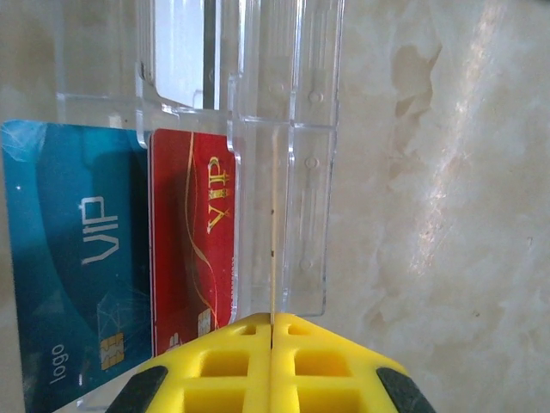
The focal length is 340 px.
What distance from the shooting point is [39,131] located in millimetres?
88

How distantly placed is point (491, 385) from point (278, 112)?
23.3cm

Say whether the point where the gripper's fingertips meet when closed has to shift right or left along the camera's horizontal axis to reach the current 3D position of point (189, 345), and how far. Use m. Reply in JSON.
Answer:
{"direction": "left", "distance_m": 0.018}

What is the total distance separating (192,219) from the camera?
0.401 ft

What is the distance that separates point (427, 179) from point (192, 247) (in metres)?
0.15

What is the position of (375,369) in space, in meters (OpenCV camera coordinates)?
(0.020, 0.030, 0.063)

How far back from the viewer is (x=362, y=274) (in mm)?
212

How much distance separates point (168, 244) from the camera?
0.11 m

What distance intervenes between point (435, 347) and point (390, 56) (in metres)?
0.19

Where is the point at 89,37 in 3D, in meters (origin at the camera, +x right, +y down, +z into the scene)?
(-0.097, -0.093, 0.180)

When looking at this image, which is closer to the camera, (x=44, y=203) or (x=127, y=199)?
(x=44, y=203)

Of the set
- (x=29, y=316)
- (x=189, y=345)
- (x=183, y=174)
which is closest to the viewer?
(x=189, y=345)

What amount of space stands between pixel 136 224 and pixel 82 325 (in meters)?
0.04

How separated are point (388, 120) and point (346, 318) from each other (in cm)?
12.5

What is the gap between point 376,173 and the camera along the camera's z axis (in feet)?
0.66

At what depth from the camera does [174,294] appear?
0.12 meters

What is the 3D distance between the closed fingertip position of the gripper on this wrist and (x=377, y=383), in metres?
0.04

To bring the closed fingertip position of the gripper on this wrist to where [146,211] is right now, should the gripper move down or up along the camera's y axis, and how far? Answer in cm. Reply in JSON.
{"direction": "up", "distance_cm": 3.4}

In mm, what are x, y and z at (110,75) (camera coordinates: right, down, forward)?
(-87, -73, 184)

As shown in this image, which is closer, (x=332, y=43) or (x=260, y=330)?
(x=260, y=330)

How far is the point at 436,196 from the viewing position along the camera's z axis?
0.21m

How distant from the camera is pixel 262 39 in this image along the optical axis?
0.18 m

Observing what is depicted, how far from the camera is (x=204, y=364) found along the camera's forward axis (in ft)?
0.23

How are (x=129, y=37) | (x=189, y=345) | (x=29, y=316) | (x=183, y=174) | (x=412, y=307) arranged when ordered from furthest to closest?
1. (x=412, y=307)
2. (x=129, y=37)
3. (x=183, y=174)
4. (x=29, y=316)
5. (x=189, y=345)

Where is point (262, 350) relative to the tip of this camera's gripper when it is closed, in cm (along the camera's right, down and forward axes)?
(-0.2, -0.5, -2.3)

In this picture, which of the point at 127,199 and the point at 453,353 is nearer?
the point at 127,199

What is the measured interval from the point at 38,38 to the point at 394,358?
0.28m
